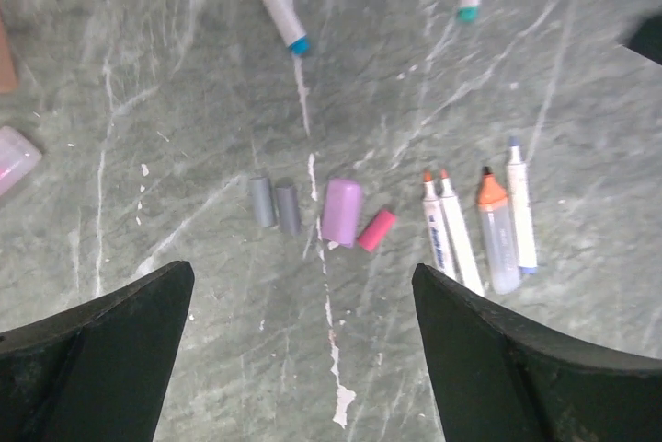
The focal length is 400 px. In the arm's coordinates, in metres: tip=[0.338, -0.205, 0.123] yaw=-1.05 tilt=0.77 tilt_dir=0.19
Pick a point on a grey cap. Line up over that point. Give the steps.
Grey cap: at (258, 183)
Where the gripper would land: (258, 221)
Error right in the picture ≈ 0.000 m
Error up in the picture ≈ 0.024 m
Picture right, in the arm's axes = (cos(yaw), sin(yaw)) = (cos(-1.05), sin(-1.05)) = (0.498, -0.867)
Picture up, in the arm's axes = (-sin(yaw), cos(yaw)) = (0.867, 0.498)
Move = error right × picture right + error up × picture up = 0.000 × (0.498, -0.867) + 0.024 × (0.867, 0.498) = (0.021, 0.012) m
New position = tip + move = (0.338, -0.205) + (0.021, 0.012) = (0.359, -0.193) m
Length of the move = √(0.021² + 0.012²) = 0.024 m
Lined up to begin with (within 0.02 m)? 0.024 ≥ 0.02, so no
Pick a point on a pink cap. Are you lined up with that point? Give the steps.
Pink cap: at (375, 232)
Where the gripper would land: (258, 221)
Error right in the picture ≈ 0.078 m
Error up in the picture ≈ -0.010 m
Picture right, in the arm's axes = (cos(yaw), sin(yaw)) = (cos(-1.05), sin(-1.05)) = (0.498, -0.867)
Picture up, in the arm's axes = (-sin(yaw), cos(yaw)) = (0.867, 0.498)
Move = error right × picture right + error up × picture up = 0.078 × (0.498, -0.867) + (-0.010) × (0.867, 0.498) = (0.030, -0.073) m
New position = tip + move = (0.338, -0.205) + (0.030, -0.073) = (0.368, -0.278) m
Length of the move = √(0.030² + (-0.073)²) = 0.079 m
Lined up (within 0.02 m)? 0.079 ≥ 0.02, so no
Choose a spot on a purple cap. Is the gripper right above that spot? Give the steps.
Purple cap: at (345, 193)
Where the gripper would land: (258, 221)
Error right in the picture ≈ 0.052 m
Error up in the picture ≈ 0.018 m
Picture right, in the arm's axes = (cos(yaw), sin(yaw)) = (cos(-1.05), sin(-1.05)) = (0.498, -0.867)
Picture up, in the arm's axes = (-sin(yaw), cos(yaw)) = (0.867, 0.498)
Move = error right × picture right + error up × picture up = 0.052 × (0.498, -0.867) + 0.018 × (0.867, 0.498) = (0.042, -0.036) m
New position = tip + move = (0.338, -0.205) + (0.042, -0.036) = (0.380, -0.241) m
Length of the move = √(0.042² + (-0.036)²) = 0.055 m
Lined up (within 0.02 m)? 0.055 ≥ 0.02, so no
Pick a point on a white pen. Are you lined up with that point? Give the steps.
White pen: at (516, 166)
Where the gripper would land: (258, 221)
Error right in the picture ≈ 0.193 m
Error up in the picture ≈ 0.035 m
Picture right, in the arm's axes = (cos(yaw), sin(yaw)) = (cos(-1.05), sin(-1.05)) = (0.498, -0.867)
Picture up, in the arm's axes = (-sin(yaw), cos(yaw)) = (0.867, 0.498)
Move = error right × picture right + error up × picture up = 0.193 × (0.498, -0.867) + 0.035 × (0.867, 0.498) = (0.126, -0.150) m
New position = tip + move = (0.338, -0.205) + (0.126, -0.150) = (0.464, -0.355) m
Length of the move = √(0.126² + (-0.150)²) = 0.196 m
Lined up (within 0.02 m)? 0.196 ≥ 0.02, so no
